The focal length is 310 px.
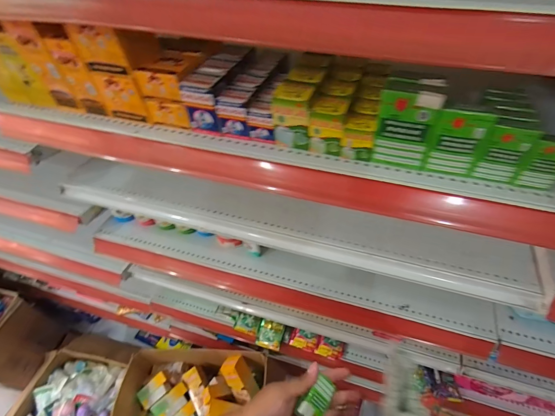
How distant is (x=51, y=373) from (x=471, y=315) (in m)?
1.476

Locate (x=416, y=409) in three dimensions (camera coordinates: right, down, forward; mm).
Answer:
(148, 213, 321)

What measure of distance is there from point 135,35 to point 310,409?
521 mm

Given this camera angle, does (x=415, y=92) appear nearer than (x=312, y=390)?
Yes

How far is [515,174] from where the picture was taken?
12.89 inches

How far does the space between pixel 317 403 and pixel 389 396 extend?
0.393ft

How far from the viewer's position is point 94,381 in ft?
4.072

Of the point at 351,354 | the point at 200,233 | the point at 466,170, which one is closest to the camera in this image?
the point at 466,170

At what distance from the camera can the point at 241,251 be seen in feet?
2.304

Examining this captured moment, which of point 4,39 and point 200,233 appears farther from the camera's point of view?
point 200,233

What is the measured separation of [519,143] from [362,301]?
0.402m

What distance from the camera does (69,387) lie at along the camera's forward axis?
1.232 meters

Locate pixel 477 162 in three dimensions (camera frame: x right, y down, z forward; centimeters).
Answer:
(22.4, -5.1, 33.4)

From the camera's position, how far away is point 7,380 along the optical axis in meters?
1.310

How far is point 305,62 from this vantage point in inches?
16.93

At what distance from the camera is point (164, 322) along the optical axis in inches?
50.51

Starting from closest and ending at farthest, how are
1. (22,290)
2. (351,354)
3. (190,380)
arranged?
(351,354) → (190,380) → (22,290)

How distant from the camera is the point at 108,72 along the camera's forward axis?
0.429 metres

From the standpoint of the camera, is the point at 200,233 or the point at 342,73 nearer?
the point at 342,73

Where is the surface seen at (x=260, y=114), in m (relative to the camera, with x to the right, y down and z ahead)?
(-0.020, -0.118, 0.396)

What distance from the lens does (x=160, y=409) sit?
3.152 feet

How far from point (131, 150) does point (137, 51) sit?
0.255 meters

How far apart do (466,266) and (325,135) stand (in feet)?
1.018
